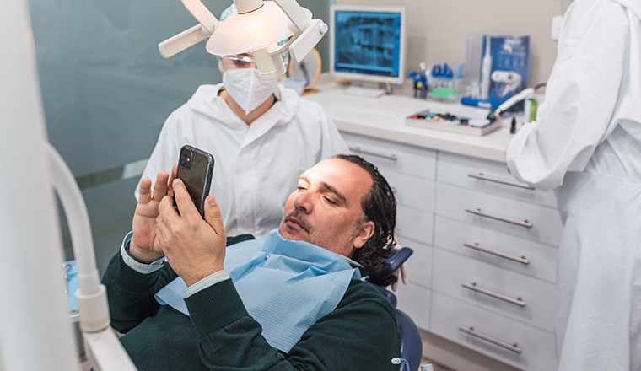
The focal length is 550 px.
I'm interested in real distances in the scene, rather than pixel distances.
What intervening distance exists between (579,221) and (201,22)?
3.88 feet

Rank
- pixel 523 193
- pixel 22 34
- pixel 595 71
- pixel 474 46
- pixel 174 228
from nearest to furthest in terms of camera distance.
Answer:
pixel 22 34 → pixel 174 228 → pixel 595 71 → pixel 523 193 → pixel 474 46

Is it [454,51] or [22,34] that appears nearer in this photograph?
[22,34]

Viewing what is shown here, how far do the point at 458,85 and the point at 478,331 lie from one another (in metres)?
1.18

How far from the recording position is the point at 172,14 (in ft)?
7.55

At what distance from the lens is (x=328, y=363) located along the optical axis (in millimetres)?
1062

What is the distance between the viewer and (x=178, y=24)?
232 cm

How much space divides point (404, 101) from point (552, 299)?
1237 millimetres

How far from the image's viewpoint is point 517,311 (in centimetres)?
212

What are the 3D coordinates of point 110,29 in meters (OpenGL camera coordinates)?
(-0.83, 0.62, -2.17)

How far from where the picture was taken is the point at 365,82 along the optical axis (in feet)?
9.95

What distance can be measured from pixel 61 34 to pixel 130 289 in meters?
1.25

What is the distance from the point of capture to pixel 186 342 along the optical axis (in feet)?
3.90

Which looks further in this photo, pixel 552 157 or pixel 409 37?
pixel 409 37

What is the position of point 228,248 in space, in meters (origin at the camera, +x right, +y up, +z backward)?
(-0.25, -0.17, -1.48)

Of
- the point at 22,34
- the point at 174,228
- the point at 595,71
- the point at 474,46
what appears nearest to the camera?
the point at 22,34

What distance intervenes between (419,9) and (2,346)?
9.35ft

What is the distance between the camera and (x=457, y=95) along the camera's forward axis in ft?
9.02

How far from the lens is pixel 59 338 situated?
36 cm

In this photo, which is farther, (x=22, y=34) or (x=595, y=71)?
(x=595, y=71)

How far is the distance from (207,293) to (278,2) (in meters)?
0.49

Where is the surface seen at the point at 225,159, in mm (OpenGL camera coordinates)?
(-297, 80, -1720)

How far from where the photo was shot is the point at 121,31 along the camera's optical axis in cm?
221
